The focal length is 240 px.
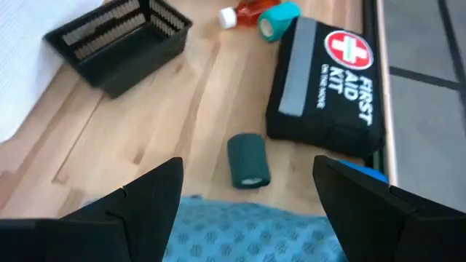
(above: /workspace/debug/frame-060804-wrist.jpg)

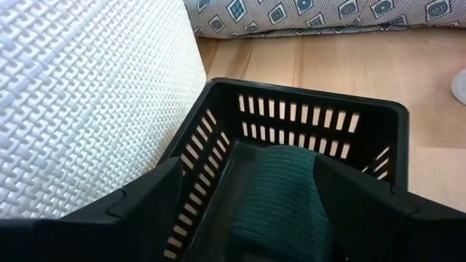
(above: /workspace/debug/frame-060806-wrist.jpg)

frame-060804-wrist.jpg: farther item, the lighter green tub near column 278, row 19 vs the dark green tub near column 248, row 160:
The lighter green tub
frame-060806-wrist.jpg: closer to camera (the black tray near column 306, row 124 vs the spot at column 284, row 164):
The spot at column 284, row 164
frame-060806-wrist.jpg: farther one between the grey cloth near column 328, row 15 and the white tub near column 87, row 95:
The grey cloth
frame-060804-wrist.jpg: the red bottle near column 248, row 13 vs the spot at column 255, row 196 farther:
The red bottle near column 248, row 13
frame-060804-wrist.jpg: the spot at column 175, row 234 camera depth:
19.3 centimetres
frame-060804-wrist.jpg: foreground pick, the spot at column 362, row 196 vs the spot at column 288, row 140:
The spot at column 362, row 196
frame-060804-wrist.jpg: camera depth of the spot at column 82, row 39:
32.4 centimetres
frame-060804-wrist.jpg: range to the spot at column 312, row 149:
30.9 centimetres
